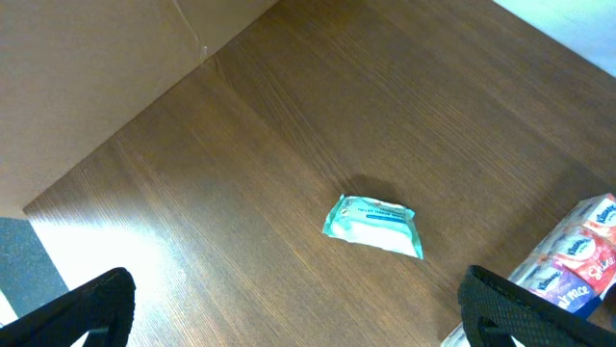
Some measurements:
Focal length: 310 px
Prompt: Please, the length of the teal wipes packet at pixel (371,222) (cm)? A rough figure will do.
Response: 11

